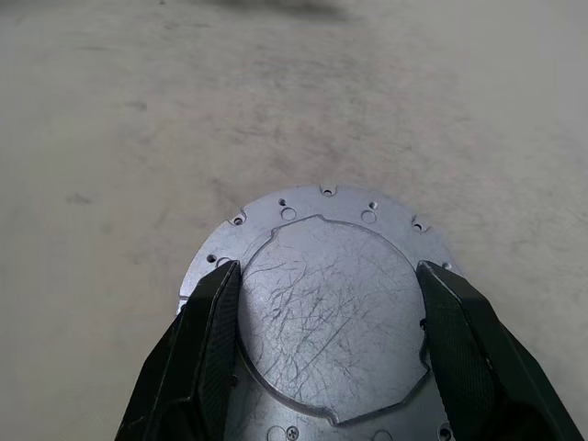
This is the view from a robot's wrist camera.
(1) Point (x=308, y=37) and point (x=498, y=170): which one is nearer to the camera?
Solution: point (x=498, y=170)
(2) Point (x=22, y=229) and point (x=183, y=128): which one is nearer to the camera?
Solution: point (x=22, y=229)
(3) Point (x=582, y=366) and point (x=339, y=125): which one is nearer to the camera?
Solution: point (x=582, y=366)
(4) Estimate how far point (x=498, y=170) lies from point (x=308, y=37) in the physical scene.
Solution: 0.119 m
(5) What depth would a depth sensor at the camera report for point (x=100, y=143)?
Solution: 0.148 m
